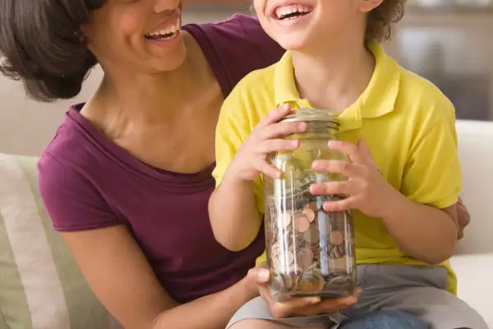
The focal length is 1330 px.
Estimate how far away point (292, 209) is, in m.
1.58
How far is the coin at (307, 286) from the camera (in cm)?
157.5
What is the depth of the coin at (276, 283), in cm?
160.1
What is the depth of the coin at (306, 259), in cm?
156.5
